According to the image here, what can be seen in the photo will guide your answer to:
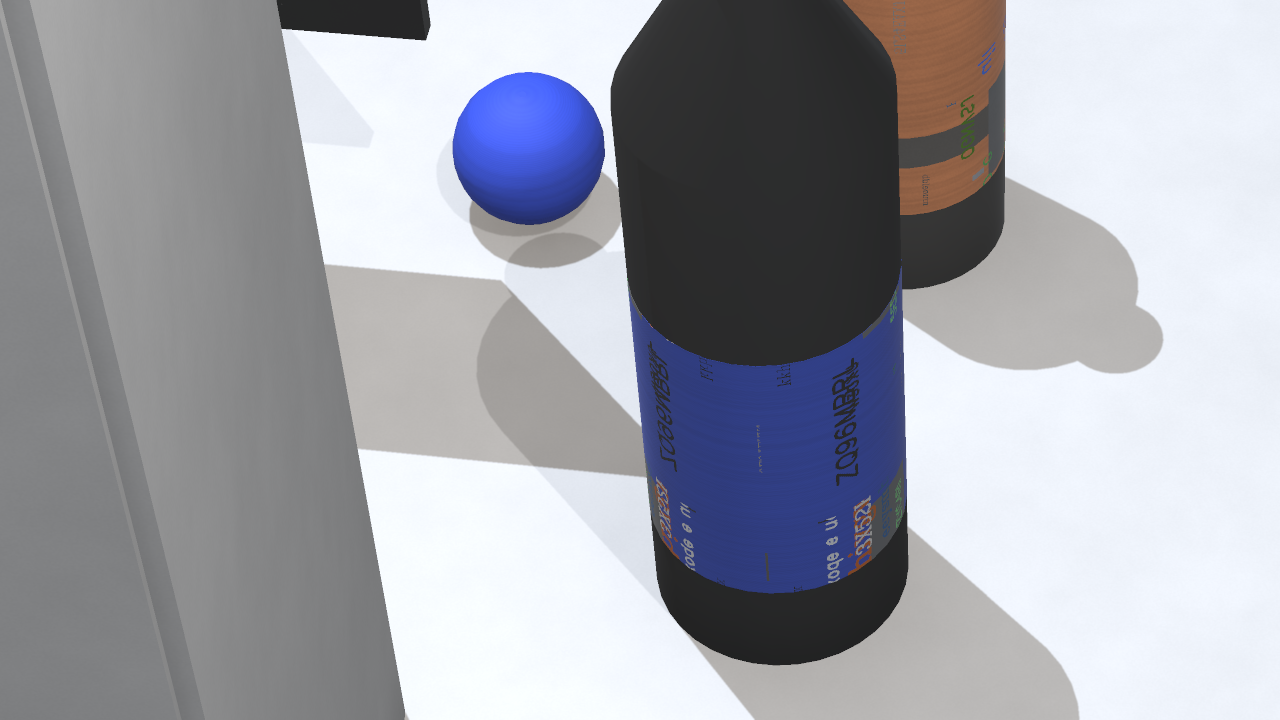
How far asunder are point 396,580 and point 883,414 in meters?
0.204

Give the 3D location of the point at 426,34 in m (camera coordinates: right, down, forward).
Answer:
(-0.076, -0.116, 1.435)

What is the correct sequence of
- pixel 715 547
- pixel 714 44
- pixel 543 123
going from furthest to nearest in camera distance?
pixel 543 123 > pixel 715 547 > pixel 714 44

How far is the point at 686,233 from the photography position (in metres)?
1.228

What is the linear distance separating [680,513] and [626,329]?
160mm

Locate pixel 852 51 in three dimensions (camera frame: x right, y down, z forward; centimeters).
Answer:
(6.4, -9.3, 121.2)

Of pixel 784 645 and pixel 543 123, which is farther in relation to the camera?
pixel 543 123

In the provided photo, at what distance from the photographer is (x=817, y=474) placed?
4.291ft

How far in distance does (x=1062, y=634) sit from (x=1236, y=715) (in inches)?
2.63

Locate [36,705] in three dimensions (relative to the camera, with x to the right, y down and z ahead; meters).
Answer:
(-0.144, 0.082, 0.963)

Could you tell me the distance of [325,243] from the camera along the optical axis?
152.6cm

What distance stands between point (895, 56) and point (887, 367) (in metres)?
0.149

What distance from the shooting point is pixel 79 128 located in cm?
84.1

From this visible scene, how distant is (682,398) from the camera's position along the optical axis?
50.84 inches

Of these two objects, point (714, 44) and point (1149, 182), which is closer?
point (714, 44)

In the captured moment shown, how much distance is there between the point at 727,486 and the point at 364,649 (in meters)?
0.131

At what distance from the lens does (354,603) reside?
1255 millimetres

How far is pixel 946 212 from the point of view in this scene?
1.465 metres

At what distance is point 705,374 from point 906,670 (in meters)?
0.159

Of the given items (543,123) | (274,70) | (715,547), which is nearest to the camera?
(274,70)

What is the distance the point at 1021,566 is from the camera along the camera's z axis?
1402 millimetres

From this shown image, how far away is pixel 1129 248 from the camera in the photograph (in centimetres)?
149.8

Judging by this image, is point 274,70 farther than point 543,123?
No
